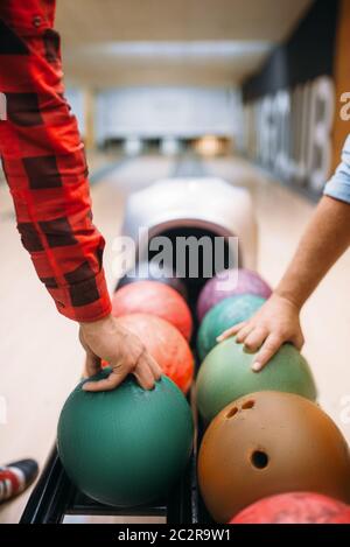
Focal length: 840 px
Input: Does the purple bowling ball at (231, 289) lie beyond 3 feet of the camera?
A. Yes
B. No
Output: A
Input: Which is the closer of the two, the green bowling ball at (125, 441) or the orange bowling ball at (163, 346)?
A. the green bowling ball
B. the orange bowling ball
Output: A
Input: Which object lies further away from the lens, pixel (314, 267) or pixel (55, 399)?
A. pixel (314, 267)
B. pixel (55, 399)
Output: B
